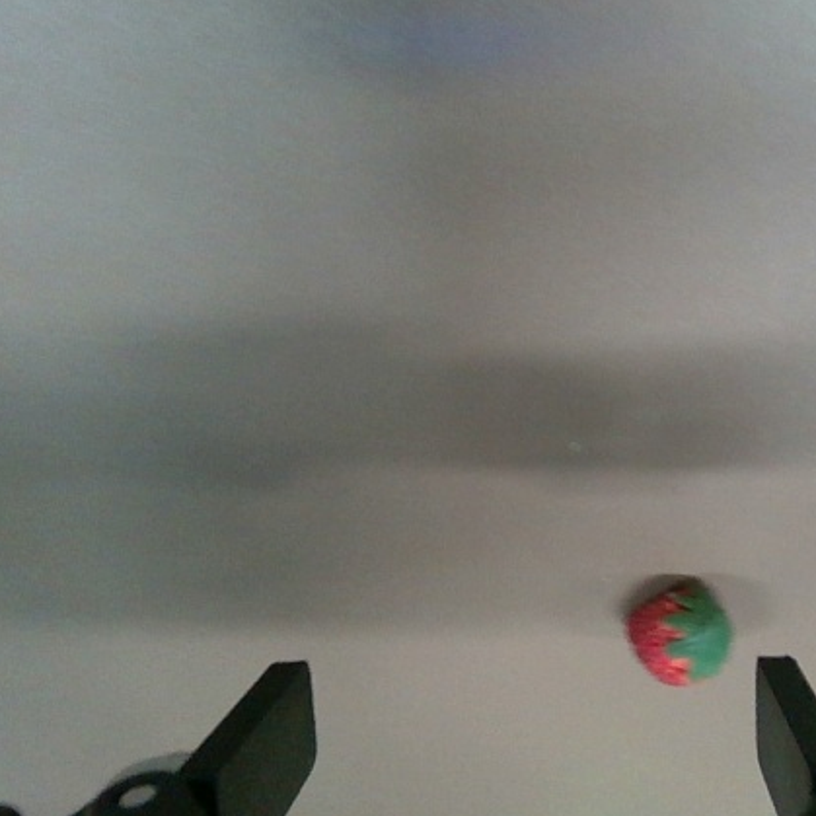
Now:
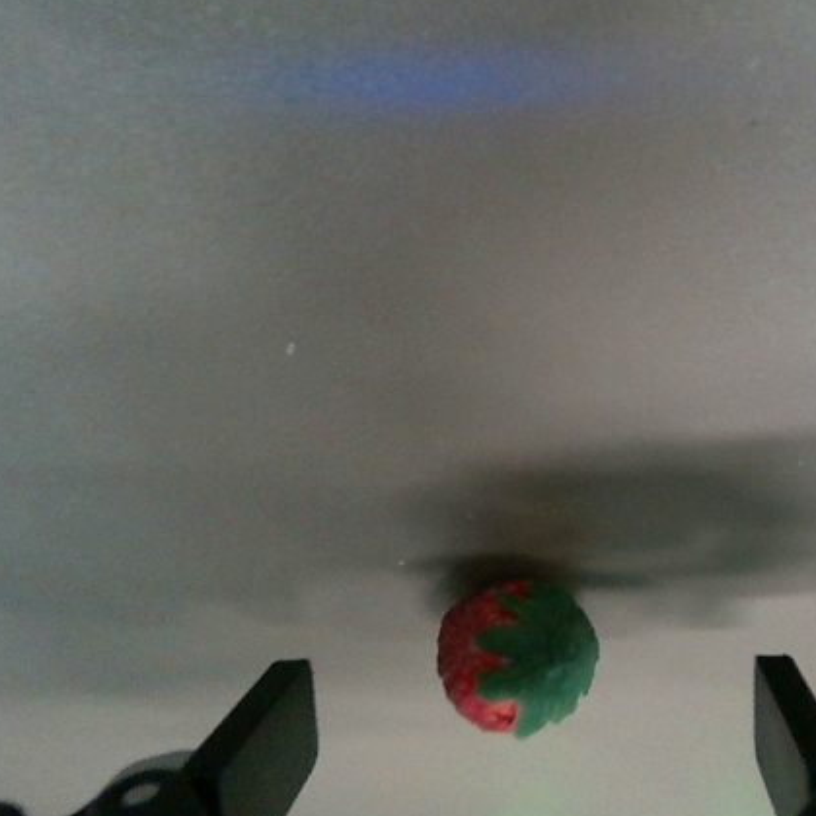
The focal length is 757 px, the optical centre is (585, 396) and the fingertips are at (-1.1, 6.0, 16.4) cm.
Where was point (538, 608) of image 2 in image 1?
[700, 605]
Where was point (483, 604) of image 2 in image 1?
[666, 600]
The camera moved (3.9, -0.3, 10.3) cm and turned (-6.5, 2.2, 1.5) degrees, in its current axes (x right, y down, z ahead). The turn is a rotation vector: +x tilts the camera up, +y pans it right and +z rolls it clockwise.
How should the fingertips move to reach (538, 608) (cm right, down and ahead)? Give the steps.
Same point in image 1: (700, 605)
Lens distortion: small
With the camera's turn undone = (700, 605) rotated by (6.5, -2.2, -1.5) degrees = (672, 512)
Parallax in x = 672 - 538 = 134 px
Pixels from centre = 672 - 585 = 87 px
Depth = (focal length * move right - pixels from centre * move ahead) / parallax = (757 * 3.9 - 87 * 10.3) / 134 = (2952.3 - 896.1) / 134 = 2056.2 / 134 = 15.3 cm
Right of the camera = (x - centre x) * depth / focal length = (538 - 585) * 15.3 / 757 = -0.9 cm
Down from the camera = (y - centre y) * depth / focal length = (608 - 396) * 15.3 / 757 = 4.3 cm
Offset = (right, down, depth) - fingertips = (-0.9, 4.3, 15.3) - (-1.1, 6.0, 16.4) = (0.2, -1.7, -1.1) cm
Is that point where the fingertips would close? maybe
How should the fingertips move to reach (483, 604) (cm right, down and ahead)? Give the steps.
Same point in image 1: (666, 600)
Lens distortion: small
With the camera's turn undone = (666, 600) rotated by (6.5, -2.2, -1.5) degrees = (639, 508)
Parallax in x = 639 - 483 = 156 px
Pixels from centre = 639 - 585 = 54 px
Depth = (focal length * move right - pixels from centre * move ahead) / parallax = (757 * 3.9 - 54 * 10.3) / 156 = (2952.3 - 556.2) / 156 = 2396.1 / 156 = 15.4 cm
Right of the camera = (x - centre x) * depth / focal length = (483 - 585) * 15.4 / 757 = -2.1 cm
Down from the camera = (y - centre y) * depth / focal length = (604 - 396) * 15.4 / 757 = 4.2 cm
Offset = (right, down, depth) - fingertips = (-2.1, 4.2, 15.4) - (-1.1, 6.0, 16.4) = (-1.0, -1.8, -1.0) cm
Is that point where the fingertips would close? no
